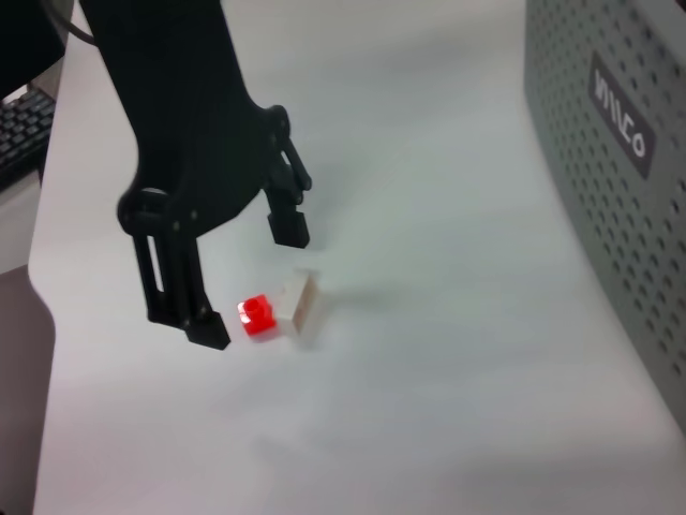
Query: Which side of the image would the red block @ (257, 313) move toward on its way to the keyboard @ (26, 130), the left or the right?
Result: left
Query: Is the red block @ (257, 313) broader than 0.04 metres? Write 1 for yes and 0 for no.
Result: 0
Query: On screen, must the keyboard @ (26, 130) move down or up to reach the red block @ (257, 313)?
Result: down
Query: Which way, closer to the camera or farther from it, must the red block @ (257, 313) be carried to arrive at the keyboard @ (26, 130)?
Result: farther
